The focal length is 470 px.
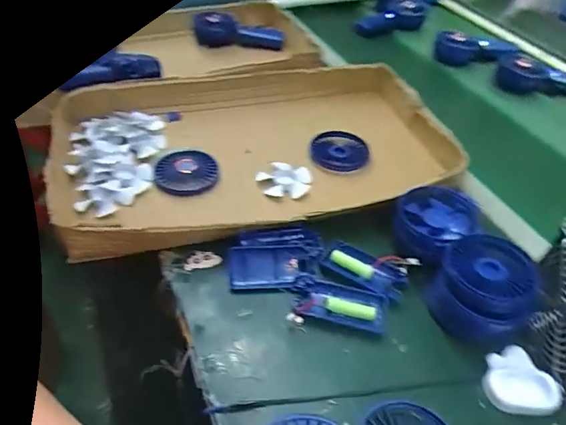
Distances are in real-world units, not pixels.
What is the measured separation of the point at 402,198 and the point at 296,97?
0.304 metres

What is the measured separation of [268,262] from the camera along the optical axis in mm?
508

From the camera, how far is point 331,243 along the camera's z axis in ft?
1.756

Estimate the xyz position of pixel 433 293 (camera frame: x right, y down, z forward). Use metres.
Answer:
(0.150, 0.080, 0.468)

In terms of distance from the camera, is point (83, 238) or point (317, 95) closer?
point (83, 238)

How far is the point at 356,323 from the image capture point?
0.473 metres

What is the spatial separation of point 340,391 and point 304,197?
0.841 feet

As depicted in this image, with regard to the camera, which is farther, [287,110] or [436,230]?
[287,110]

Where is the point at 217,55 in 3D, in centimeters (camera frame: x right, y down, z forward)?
(-12.6, -30.1, 89.6)

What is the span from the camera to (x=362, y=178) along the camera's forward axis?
650 millimetres

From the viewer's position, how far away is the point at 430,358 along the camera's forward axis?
1.482 ft

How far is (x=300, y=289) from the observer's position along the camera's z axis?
0.500 meters

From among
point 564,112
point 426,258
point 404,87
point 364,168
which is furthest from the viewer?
point 564,112

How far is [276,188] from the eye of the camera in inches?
24.25

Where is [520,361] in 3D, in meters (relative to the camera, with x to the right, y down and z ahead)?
(0.222, 0.139, 0.437)

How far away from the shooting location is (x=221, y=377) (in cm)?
43.0

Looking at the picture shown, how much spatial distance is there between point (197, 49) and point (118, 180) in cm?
43.0

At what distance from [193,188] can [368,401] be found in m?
0.337

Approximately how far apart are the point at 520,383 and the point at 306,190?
0.322 metres

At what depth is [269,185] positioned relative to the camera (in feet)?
2.038

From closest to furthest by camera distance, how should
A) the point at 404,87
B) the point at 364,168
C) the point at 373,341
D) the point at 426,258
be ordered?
the point at 373,341 → the point at 426,258 → the point at 364,168 → the point at 404,87

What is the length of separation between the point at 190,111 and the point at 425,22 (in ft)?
2.059

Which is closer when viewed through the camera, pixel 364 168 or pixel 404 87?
pixel 364 168
